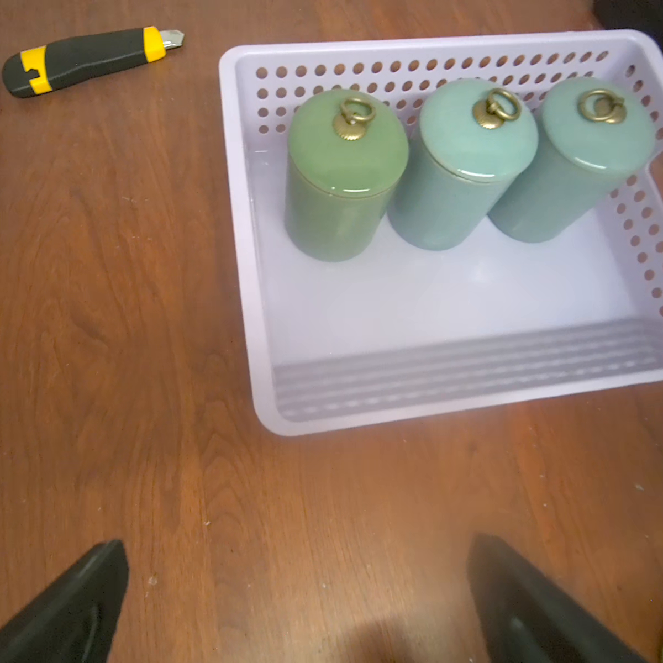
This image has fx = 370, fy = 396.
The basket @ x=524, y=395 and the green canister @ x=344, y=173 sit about 161 mm from each other.
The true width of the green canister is 72 mm.
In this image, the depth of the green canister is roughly 232 mm.
